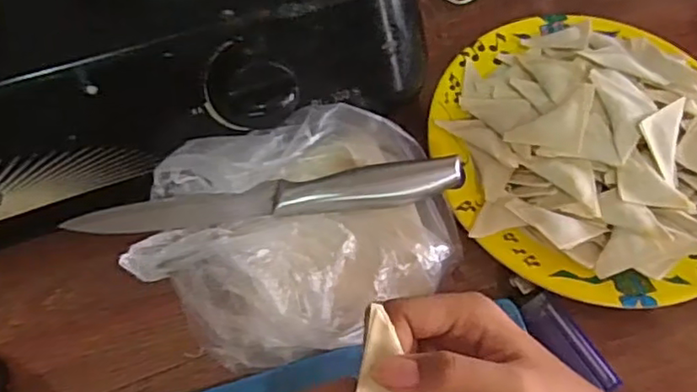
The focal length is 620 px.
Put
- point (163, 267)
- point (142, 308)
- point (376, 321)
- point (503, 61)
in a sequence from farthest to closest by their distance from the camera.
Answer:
point (503, 61), point (142, 308), point (163, 267), point (376, 321)

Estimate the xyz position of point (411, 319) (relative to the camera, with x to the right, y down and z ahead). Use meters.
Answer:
(0.028, 0.053, 0.271)

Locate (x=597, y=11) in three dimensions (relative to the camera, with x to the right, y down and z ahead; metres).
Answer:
(0.210, -0.155, 0.506)

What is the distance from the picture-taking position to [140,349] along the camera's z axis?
359mm

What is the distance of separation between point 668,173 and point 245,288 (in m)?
0.26

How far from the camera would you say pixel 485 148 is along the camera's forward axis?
39.0 cm

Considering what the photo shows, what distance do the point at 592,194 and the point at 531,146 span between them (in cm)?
4.9

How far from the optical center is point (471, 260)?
0.38 meters

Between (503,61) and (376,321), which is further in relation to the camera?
(503,61)

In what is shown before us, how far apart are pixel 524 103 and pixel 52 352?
0.32m

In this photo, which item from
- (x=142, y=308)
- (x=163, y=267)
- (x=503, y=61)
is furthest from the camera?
(x=503, y=61)

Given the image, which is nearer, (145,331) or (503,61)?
(145,331)

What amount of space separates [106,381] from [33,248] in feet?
0.32

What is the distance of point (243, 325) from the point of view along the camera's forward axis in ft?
1.07

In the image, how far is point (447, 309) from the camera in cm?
27.4

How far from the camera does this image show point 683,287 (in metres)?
0.36

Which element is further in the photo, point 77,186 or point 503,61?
point 503,61

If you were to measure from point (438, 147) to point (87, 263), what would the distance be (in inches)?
8.89

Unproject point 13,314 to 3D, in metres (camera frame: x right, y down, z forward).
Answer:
(-0.189, 0.066, 0.370)

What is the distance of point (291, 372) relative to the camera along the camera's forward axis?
34.6cm

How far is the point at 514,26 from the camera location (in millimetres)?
456

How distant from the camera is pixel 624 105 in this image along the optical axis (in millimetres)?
380

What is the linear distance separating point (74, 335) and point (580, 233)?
0.29m
